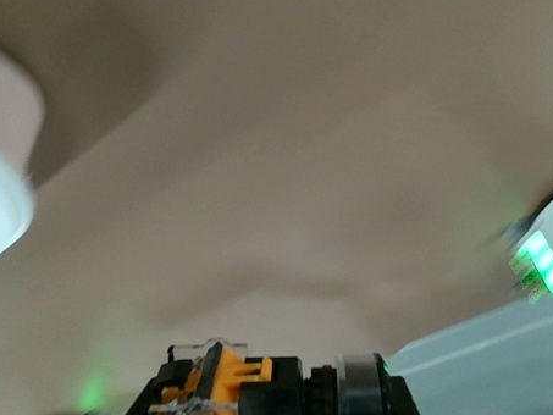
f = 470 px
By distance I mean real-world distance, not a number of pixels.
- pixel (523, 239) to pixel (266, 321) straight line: 39.9 centimetres
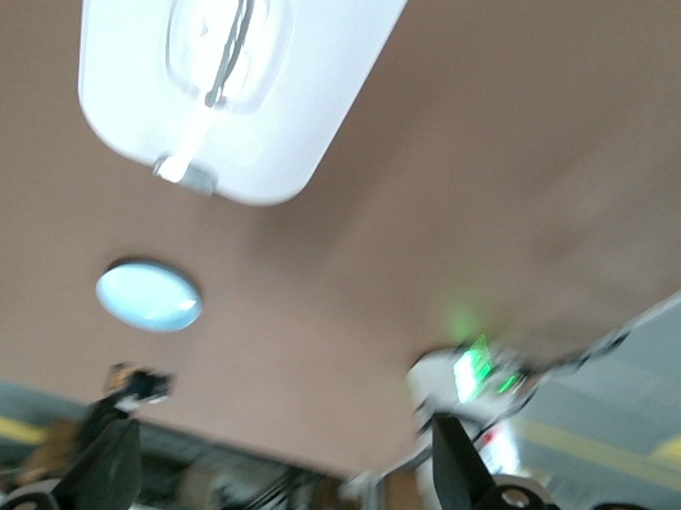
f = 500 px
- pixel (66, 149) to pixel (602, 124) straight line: 71.9 centimetres
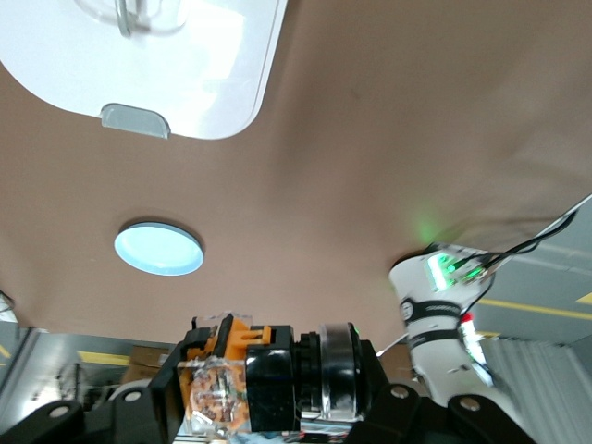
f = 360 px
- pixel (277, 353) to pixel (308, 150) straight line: 49.0 centimetres
